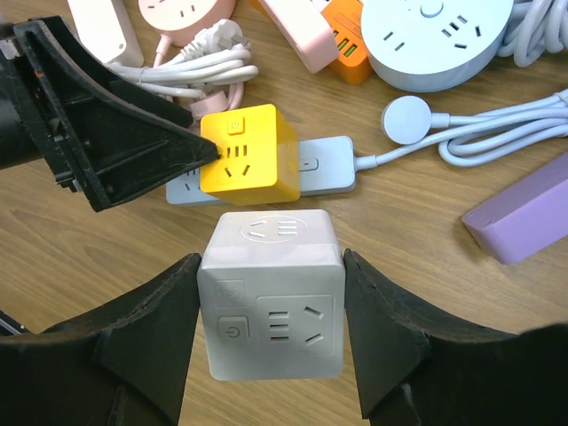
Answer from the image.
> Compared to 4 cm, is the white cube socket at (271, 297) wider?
Yes.
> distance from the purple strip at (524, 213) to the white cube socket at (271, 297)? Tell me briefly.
Somewhere around 17.5 cm.
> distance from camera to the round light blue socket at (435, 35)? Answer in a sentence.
The round light blue socket at (435, 35) sits about 24.0 cm away.
